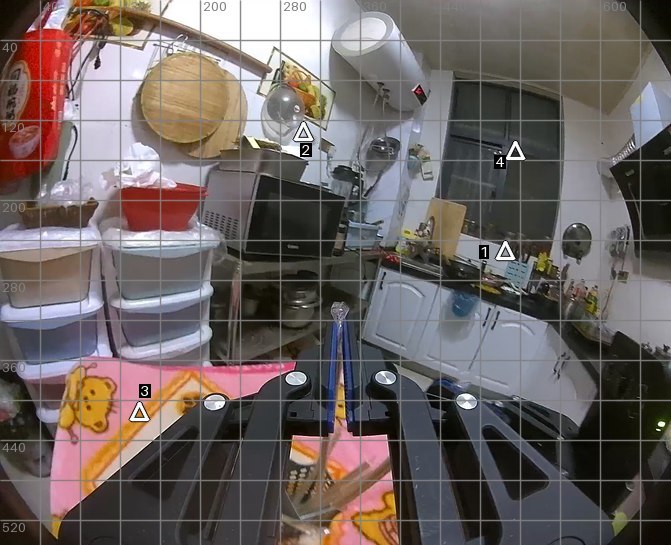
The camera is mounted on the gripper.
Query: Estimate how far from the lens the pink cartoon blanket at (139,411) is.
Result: Roughly 0.34 m
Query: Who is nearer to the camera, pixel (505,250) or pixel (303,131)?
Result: Pixel (303,131)
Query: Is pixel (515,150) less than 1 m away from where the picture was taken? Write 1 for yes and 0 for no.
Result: 0
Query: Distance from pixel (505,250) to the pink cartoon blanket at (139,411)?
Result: Roughly 2.31 m
